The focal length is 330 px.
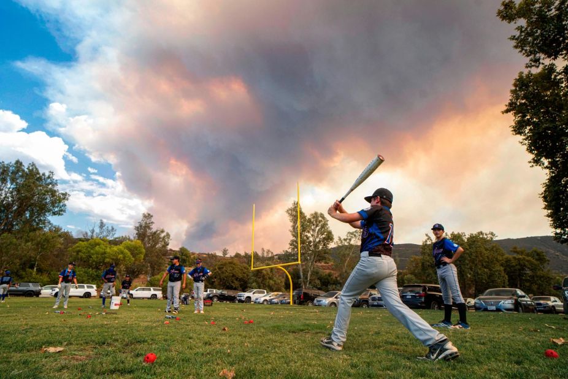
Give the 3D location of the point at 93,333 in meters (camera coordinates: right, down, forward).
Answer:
(-3.19, 2.42, 5.50)

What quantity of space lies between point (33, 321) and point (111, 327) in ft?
9.16

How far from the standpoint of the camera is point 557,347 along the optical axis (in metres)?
4.75

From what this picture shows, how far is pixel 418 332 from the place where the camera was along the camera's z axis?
13.3ft

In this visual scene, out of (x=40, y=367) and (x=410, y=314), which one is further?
(x=410, y=314)

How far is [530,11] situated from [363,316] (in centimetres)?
1616

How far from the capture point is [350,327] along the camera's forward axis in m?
7.36

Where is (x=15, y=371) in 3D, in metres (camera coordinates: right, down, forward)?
(-2.57, 1.74, 3.14)

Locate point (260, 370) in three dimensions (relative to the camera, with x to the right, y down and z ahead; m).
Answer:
(-0.23, 1.80, 3.27)

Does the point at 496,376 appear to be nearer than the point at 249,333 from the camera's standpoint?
Yes

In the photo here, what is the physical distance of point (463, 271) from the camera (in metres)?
52.2

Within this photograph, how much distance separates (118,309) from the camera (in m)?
13.5

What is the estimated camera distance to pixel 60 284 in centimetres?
1452

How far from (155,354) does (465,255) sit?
57634 millimetres

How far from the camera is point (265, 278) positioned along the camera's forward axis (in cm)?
6228

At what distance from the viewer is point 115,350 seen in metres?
4.25

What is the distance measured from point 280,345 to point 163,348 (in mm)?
1610

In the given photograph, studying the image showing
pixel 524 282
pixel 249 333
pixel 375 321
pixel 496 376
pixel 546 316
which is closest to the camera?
pixel 496 376

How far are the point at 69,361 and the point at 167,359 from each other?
41.3 inches

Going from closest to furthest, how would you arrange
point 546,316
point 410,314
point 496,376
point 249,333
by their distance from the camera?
1. point 496,376
2. point 410,314
3. point 249,333
4. point 546,316

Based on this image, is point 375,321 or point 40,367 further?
point 375,321

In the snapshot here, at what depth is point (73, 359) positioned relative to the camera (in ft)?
12.4

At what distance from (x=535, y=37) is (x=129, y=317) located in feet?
68.7
